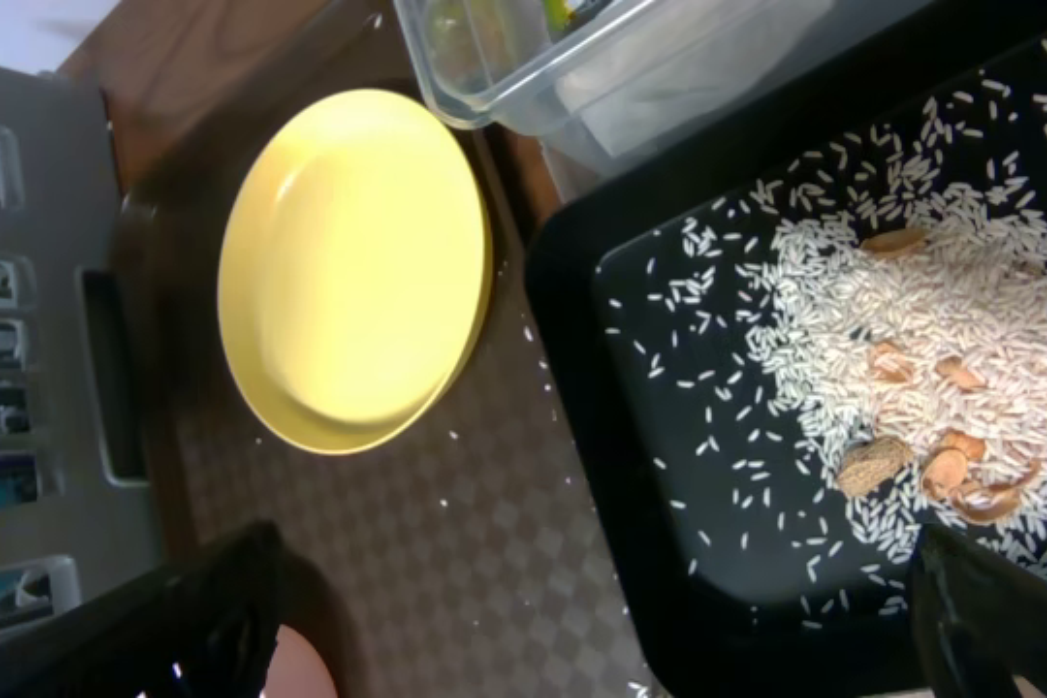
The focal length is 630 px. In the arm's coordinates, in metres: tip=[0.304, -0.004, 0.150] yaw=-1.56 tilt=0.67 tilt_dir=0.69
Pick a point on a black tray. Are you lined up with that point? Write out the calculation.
Black tray: pixel (731, 646)
Where the gripper would land if lowered vertically: (779, 470)
Gap right in the picture ≈ -0.019 m
Gap up in the picture ≈ -0.067 m
Picture right, in the arm's axes = (cos(yaw), sin(yaw)) = (cos(-1.56), sin(-1.56)) = (0.011, -1.000)
Picture up, in the arm's axes = (-sin(yaw), cos(yaw)) = (1.000, 0.011)
Move = gap right × picture right + gap up × picture up = -0.019 × (0.011, -1.000) + (-0.067) × (1.000, 0.011) = (-0.067, 0.018) m
Goal = tip + move = (0.304, -0.004) + (-0.067, 0.018) = (0.237, 0.014) m
Length of the move = √((-0.067)² + 0.018²) = 0.069 m
Lined up (within 0.02 m)? 0.069 ≥ 0.02, so no
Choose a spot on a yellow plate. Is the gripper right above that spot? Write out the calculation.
Yellow plate: pixel (355, 260)
Where the gripper would land if lowered vertically: (779, 470)
Gap right in the picture ≈ -0.215 m
Gap up in the picture ≈ 0.098 m
Picture right, in the arm's axes = (cos(yaw), sin(yaw)) = (cos(-1.56), sin(-1.56)) = (0.011, -1.000)
Picture up, in the arm's axes = (-sin(yaw), cos(yaw)) = (1.000, 0.011)
Move = gap right × picture right + gap up × picture up = -0.215 × (0.011, -1.000) + 0.098 × (1.000, 0.011) = (0.096, 0.216) m
Goal = tip + move = (0.304, -0.004) + (0.096, 0.216) = (0.400, 0.212) m
Length of the move = √(0.096² + 0.216²) = 0.236 m
Lined up (within 0.02 m)? 0.236 ≥ 0.02, so no
